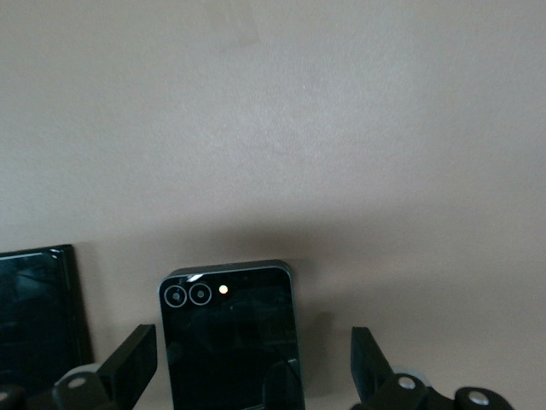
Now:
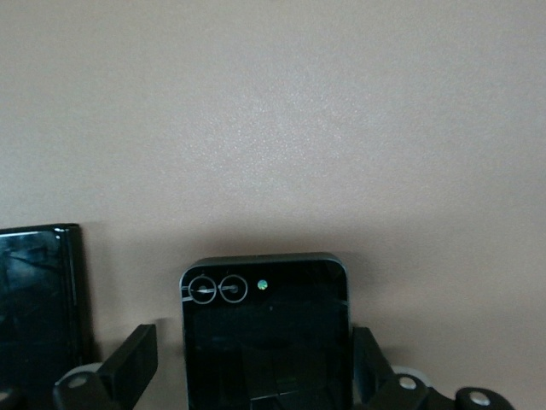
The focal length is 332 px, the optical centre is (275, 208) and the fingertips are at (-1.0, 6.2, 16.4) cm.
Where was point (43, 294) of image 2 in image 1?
[46, 303]
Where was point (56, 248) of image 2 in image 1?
[54, 266]
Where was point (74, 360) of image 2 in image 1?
[74, 353]
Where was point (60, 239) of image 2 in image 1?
[57, 258]
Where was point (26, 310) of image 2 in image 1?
[33, 316]
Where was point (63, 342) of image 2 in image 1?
[64, 340]
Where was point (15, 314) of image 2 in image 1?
[24, 320]
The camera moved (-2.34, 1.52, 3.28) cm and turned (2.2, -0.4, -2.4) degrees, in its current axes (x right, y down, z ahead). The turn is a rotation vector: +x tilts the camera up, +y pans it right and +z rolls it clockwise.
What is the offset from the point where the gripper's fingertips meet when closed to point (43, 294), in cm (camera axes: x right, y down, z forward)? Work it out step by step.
Same point in image 1: (46, 303)
Lens distortion: small
Corrected for the turn = (46, 303) rotated by (-2.2, 0.4, 2.4) degrees = (43, 307)
Shift in y = 307 − 294 = 13 px
Pixels from centre = 307 − 208 = 99 px
Depth = (focal length × move down − pixels from centre × move ahead) ÷ shift = (332 × 1.52 − 99 × 3.28) ÷ 13 = (504.64 − 324.72) ÷ 13 = 179.92 ÷ 13 = 13.8 cm
Right of the camera ≈ -9.8 cm
Down from the camera ≈ 3.6 cm
From the fingertips = (right, down, depth) − fingertips = (-9.8, 3.6, 13.8) − (-1.0, 6.2, 16.4) = (-8.8, -2.6, -2.6) cm
Would closing now pinch that exact spot? no
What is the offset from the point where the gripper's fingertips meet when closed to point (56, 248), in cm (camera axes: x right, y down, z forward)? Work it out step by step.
Same point in image 1: (54, 266)
Lens distortion: small
Corrected for the turn = (54, 266) rotated by (-2.2, 0.4, 2.4) degrees = (53, 270)
Shift in y = 270 − 248 = 22 px
Pixels from centre = 270 − 208 = 62 px
Depth = (focal length × move down − pixels from centre × move ahead) ÷ shift = (332 × 1.52 − 62 × 3.28) ÷ 22 = (504.64 − 203.36) ÷ 22 = 301.28 ÷ 22 = 13.7 cm
Right of the camera ≈ -9.2 cm
Down from the camera ≈ 1.7 cm
From the fingertips = (right, down, depth) − fingertips = (-9.2, 1.7, 13.7) − (-1.0, 6.2, 16.4) = (-8.2, -4.5, -2.7) cm
Would closing now pinch that exact spot? no
